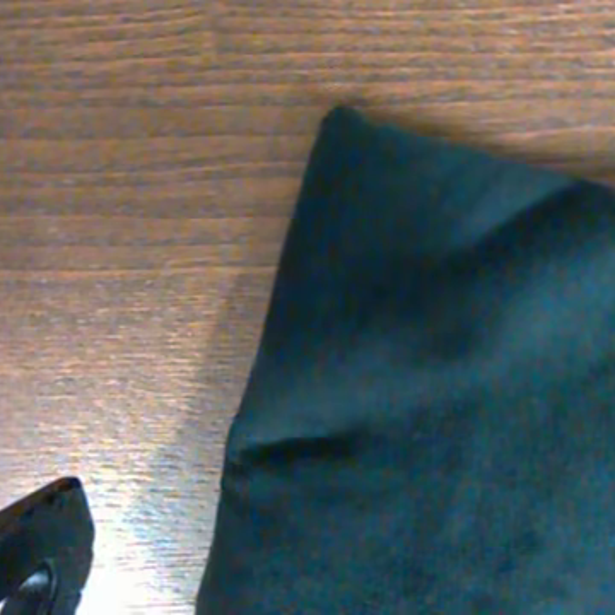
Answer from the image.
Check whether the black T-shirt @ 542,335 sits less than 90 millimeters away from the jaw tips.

Yes.

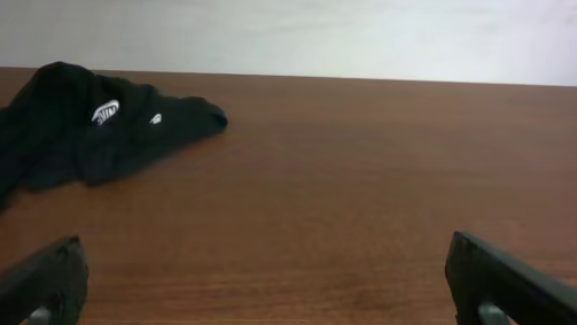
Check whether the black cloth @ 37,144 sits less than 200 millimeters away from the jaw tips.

No.

